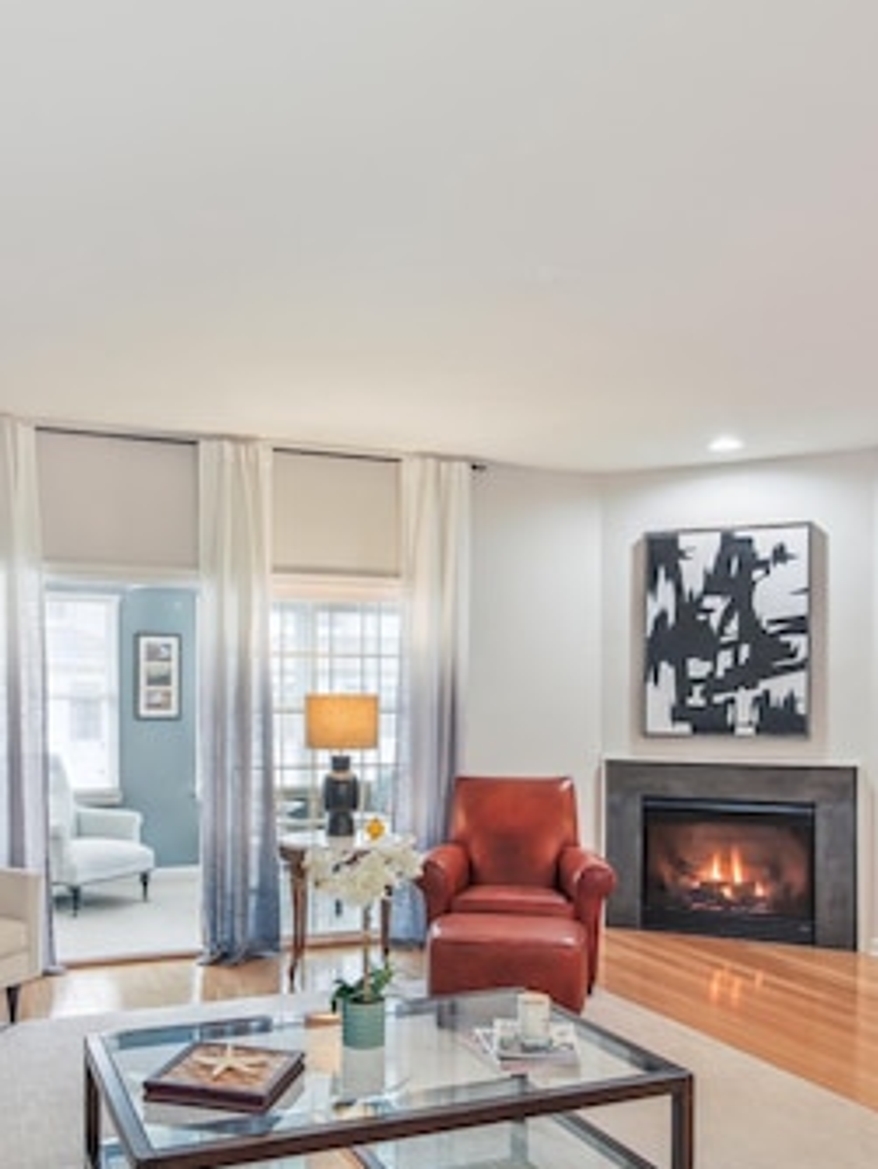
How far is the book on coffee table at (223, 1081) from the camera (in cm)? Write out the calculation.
Endpoints: (158, 1070), (295, 1084)
Physical size ≈ 32.5 cm
Size in the image = √((295 - 158)² + (1084 - 1070)²) = 138 px
Focal length ≈ 1000 px
Distance = focal length × physical size / size in the image = 1000 × 32.5 / 138 = 235.5 cm
